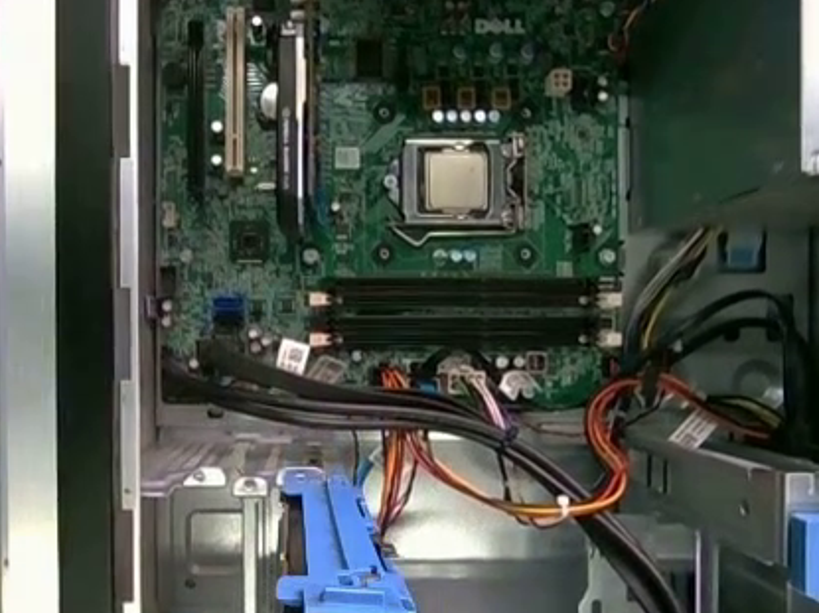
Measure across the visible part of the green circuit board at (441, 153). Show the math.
Actual span: about 24.2 cm
Opposite edges: (160, 153), (618, 153)
Span in the image = 618 - 160 = 458 px
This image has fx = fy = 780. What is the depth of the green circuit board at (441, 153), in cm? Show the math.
Depth = focal length * actual span / span in the image = 780 * 24.2 / 458 = 41.2 cm
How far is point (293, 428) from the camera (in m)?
0.414
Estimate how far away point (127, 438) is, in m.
0.267
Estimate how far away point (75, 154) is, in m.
0.259
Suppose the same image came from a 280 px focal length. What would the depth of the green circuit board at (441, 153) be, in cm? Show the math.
Depth = focal length * actual span / span in the image = 280 * 24.2 / 458 = 14.8 cm
